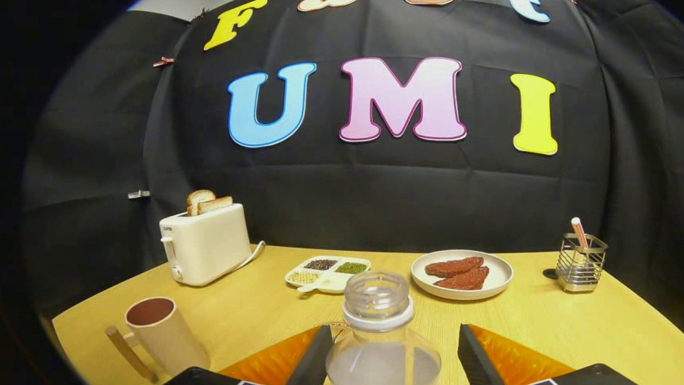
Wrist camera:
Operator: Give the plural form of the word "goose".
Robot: Geese
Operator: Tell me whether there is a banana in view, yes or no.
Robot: No, there isn't.
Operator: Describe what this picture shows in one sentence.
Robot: A gripper holds a clear bottle over a light wooden table with a toaster, a mug, a divided dish, a plate of reddish-brown food and a wire holder, in front of a black cloth with colorful letters.
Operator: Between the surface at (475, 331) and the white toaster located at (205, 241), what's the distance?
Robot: 0.527m.
